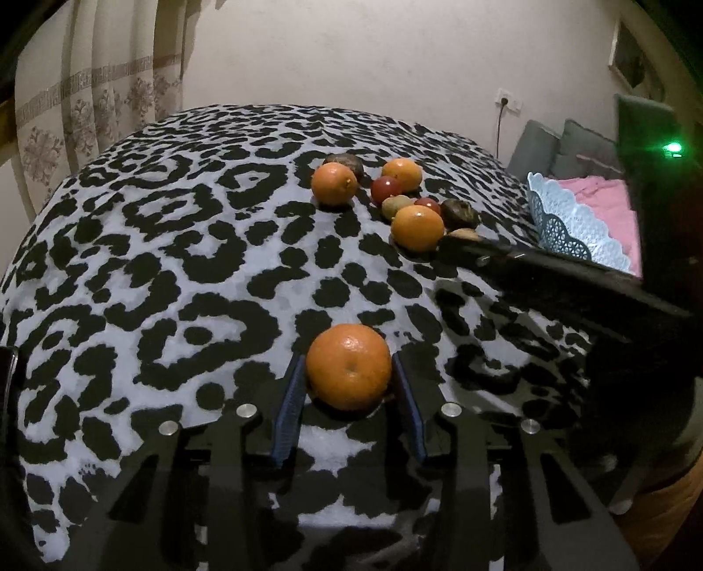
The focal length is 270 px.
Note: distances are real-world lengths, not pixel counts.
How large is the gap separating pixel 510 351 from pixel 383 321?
0.098 m

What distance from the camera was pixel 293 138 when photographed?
0.309 m

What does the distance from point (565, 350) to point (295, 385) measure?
22.3 centimetres

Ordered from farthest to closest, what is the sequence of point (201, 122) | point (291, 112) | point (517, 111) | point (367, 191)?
point (517, 111) → point (291, 112) → point (201, 122) → point (367, 191)

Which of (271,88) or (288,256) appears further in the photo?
(271,88)

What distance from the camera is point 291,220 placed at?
0.207 meters

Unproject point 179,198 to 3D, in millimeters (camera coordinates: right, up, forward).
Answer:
(-151, 82, 198)

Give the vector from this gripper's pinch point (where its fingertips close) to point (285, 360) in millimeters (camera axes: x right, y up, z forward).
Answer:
(-32, -1, 2)

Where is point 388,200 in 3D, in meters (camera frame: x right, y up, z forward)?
(0.034, 0.076, 0.221)

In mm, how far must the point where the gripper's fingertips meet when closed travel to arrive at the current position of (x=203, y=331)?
80

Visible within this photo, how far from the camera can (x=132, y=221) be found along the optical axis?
17.0cm

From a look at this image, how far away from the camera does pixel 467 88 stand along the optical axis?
916 mm

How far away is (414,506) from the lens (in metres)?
0.091

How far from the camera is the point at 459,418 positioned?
69mm

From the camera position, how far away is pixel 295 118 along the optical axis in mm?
375

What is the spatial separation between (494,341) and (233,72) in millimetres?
1285

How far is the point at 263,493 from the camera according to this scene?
0.086m

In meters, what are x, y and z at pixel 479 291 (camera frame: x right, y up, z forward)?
(0.104, -0.002, 0.196)

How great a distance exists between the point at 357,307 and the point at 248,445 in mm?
112

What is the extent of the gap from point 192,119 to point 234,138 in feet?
0.521

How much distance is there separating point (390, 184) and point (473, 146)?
41.6cm

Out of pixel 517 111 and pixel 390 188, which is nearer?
pixel 390 188

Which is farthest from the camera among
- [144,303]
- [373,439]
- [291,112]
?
[291,112]

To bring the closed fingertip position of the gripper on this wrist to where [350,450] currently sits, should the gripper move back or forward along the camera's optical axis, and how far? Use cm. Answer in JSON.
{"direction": "back", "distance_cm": 2.4}

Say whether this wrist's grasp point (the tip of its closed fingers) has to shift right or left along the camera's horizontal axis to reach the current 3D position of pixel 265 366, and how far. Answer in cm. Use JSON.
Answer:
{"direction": "left", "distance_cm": 4.2}

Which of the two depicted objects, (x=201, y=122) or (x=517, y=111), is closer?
(x=201, y=122)

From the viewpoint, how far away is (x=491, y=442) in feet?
0.202
